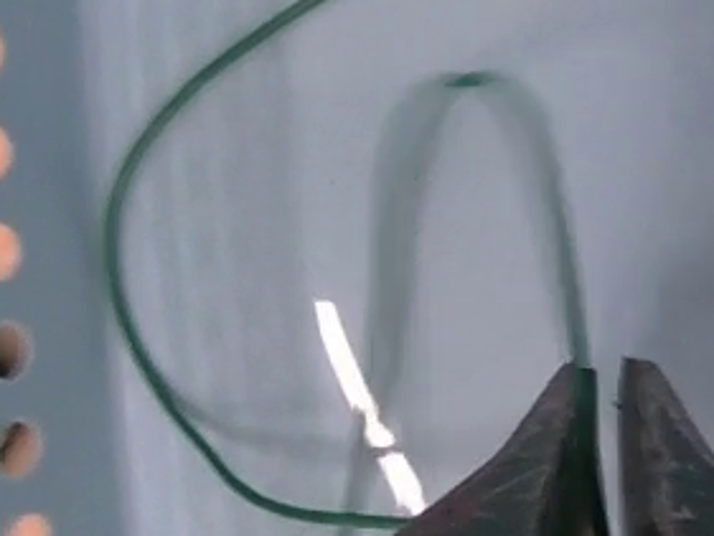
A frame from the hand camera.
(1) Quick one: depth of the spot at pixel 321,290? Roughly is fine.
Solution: 18 cm, roughly.
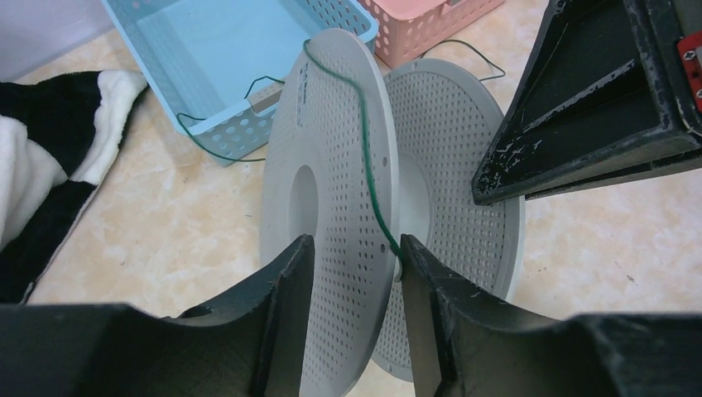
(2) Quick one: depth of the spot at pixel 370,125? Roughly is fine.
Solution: 15 cm, roughly.
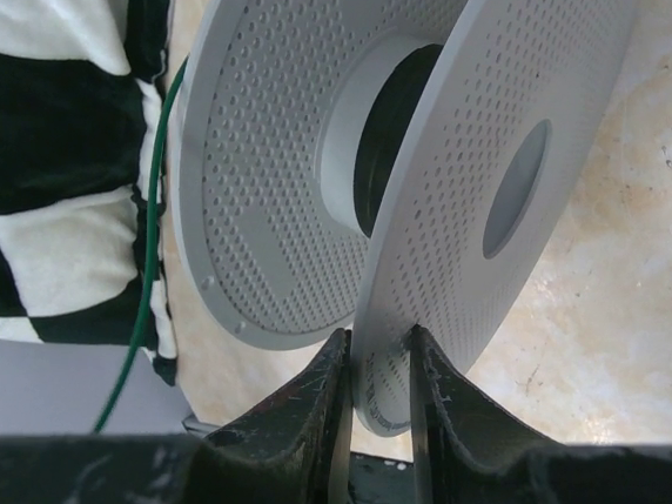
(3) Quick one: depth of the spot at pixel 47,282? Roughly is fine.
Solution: 57 cm, roughly.
